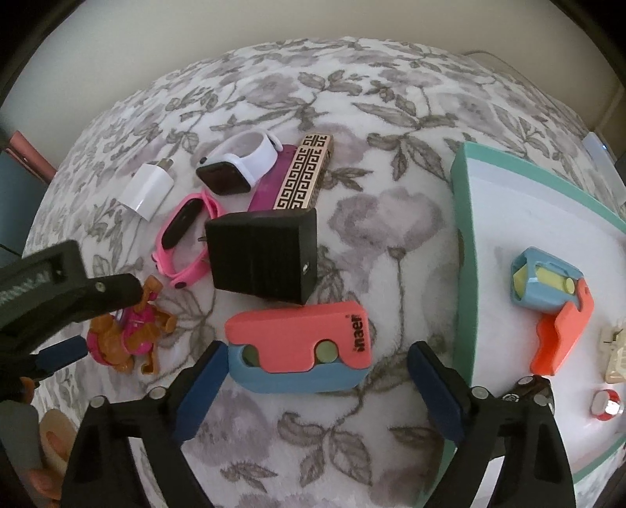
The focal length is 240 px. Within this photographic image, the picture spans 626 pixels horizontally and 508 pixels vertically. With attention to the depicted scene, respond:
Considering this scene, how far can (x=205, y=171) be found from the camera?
0.139 metres

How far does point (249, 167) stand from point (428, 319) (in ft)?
0.466

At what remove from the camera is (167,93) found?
261 mm

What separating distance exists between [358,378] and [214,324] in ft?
0.299

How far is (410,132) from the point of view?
15.9 cm

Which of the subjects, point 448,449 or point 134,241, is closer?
point 448,449

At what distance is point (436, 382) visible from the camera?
3.07 inches

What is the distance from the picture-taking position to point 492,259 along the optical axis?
123 millimetres

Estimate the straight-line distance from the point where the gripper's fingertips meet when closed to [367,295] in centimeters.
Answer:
3.7

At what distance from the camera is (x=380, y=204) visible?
145 mm

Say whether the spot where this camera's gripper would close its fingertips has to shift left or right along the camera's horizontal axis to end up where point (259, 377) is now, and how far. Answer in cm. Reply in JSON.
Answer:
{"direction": "left", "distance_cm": 2.9}

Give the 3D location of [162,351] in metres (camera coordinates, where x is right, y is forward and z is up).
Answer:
(-0.107, 0.135, -0.053)

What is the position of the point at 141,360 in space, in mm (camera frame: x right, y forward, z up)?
(-131, 135, -63)

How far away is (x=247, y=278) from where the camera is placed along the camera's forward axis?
0.114 metres

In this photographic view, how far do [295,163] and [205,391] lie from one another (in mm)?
140

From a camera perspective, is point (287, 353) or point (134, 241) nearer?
point (287, 353)

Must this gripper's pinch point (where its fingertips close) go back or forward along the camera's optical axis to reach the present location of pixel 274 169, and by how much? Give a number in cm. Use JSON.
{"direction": "forward", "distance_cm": 2.3}

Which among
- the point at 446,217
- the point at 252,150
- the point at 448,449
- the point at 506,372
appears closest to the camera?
the point at 448,449

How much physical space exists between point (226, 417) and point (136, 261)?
14.3 cm

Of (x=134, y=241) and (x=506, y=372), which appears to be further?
(x=134, y=241)

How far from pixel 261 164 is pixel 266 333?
4.21 inches

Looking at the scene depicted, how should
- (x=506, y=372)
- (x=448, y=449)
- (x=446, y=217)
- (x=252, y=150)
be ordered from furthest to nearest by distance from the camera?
1. (x=252, y=150)
2. (x=446, y=217)
3. (x=506, y=372)
4. (x=448, y=449)

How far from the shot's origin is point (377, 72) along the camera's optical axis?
7.64 inches

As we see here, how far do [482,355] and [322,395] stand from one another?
94 mm

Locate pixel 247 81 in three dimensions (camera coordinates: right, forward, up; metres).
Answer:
(-0.086, 0.218, 0.241)

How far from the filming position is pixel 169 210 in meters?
0.169

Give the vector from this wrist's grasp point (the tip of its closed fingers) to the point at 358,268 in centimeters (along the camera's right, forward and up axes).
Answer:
(2.2, 0.6, 4.0)
